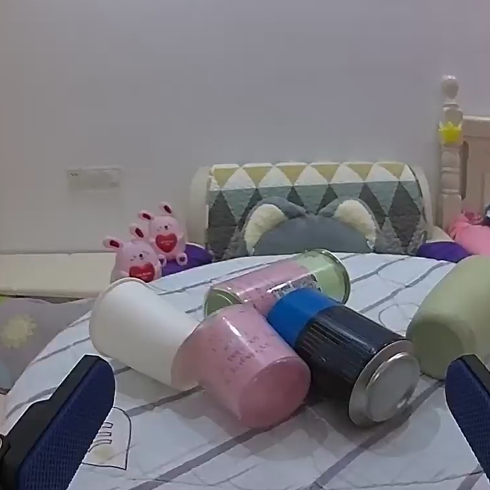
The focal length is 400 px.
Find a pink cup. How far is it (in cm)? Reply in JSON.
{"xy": [233, 353], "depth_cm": 24.0}
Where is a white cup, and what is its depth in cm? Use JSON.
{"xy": [135, 326], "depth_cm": 27.4}
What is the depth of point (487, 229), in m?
1.207
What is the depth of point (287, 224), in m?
1.084
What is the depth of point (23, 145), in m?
1.394
